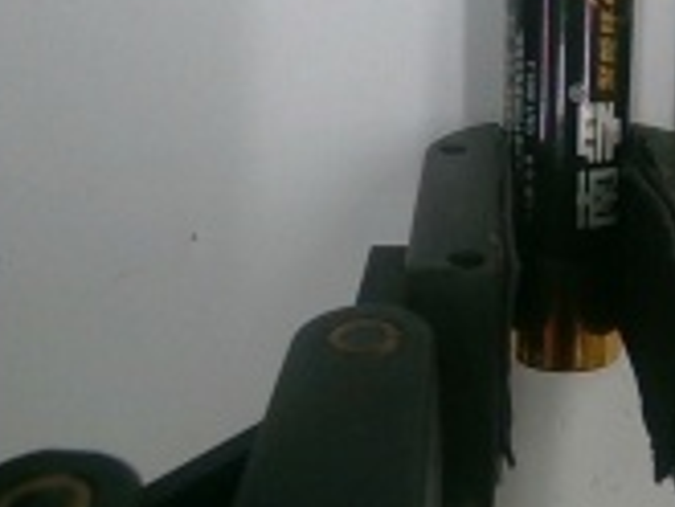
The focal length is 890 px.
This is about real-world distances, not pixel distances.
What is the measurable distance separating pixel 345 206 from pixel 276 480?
5.6 centimetres

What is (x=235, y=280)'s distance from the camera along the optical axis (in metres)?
0.116

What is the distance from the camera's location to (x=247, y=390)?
0.121 m

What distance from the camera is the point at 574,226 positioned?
85mm

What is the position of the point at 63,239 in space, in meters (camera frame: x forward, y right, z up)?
(0.118, -0.033, 0.002)

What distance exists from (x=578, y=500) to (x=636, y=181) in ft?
0.181

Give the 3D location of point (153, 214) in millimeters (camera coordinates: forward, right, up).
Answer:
(115, -22, 5)

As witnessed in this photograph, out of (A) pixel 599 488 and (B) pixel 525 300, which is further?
(A) pixel 599 488

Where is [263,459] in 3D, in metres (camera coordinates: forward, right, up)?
(0.061, -0.004, -0.013)

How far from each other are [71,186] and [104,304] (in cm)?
1.6

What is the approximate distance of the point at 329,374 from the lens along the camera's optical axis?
68mm

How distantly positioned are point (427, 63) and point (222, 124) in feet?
0.085

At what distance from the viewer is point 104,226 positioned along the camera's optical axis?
0.117 meters

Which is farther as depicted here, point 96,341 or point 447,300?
point 96,341

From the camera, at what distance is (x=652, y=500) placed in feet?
0.385

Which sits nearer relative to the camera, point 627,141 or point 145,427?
point 627,141

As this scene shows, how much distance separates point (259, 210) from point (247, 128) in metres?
0.010

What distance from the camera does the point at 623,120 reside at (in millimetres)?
83

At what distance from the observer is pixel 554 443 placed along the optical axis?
0.117 meters

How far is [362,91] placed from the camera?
107 millimetres
